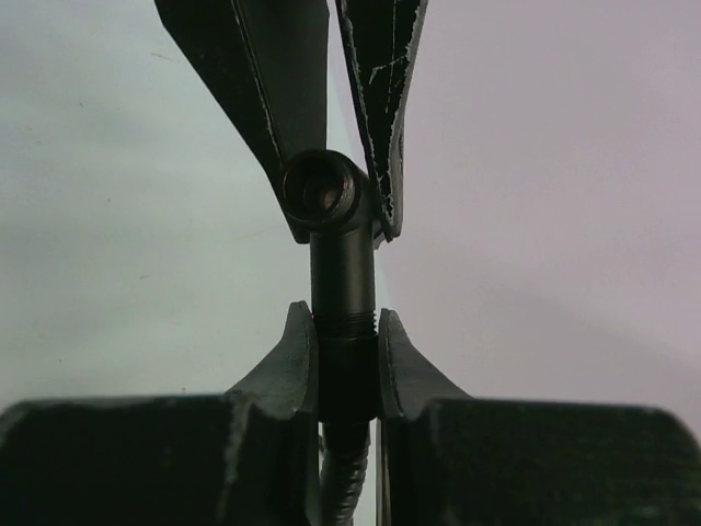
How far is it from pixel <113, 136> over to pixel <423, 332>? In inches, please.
21.3

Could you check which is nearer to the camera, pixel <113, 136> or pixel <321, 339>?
pixel <321, 339>

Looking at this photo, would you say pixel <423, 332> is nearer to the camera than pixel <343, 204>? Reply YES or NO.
NO

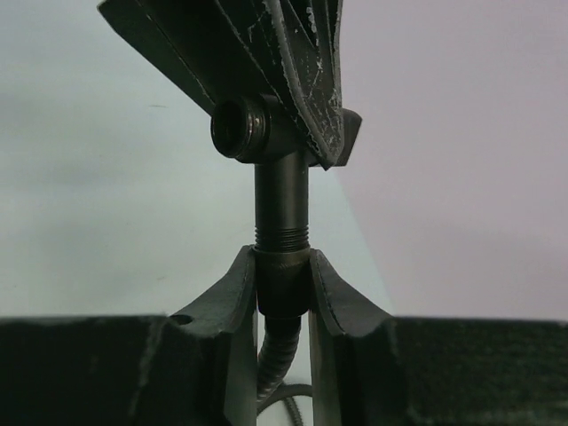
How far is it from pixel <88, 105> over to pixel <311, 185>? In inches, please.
15.2

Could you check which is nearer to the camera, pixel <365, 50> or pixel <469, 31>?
pixel <469, 31>

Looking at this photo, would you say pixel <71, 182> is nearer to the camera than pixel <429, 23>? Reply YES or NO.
YES

